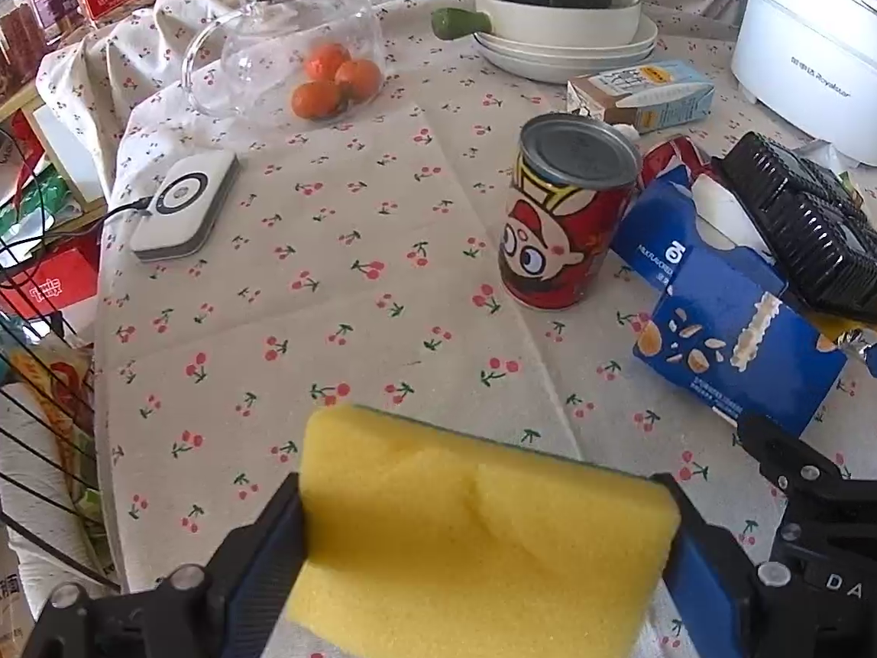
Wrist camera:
<question>Looking at the picture, what's the actual width of the red can at 576,168?</question>
<answer>About 45 mm, judging by the image.</answer>
<question>depth check: the red can at 576,168 vs the yellow sponge, which is farther</question>
<answer>The red can is the farther one.</answer>
<question>How far away does the white electric pot at 823,82 sit from the point where this was shot?</question>
<answer>Approximately 284 mm.</answer>
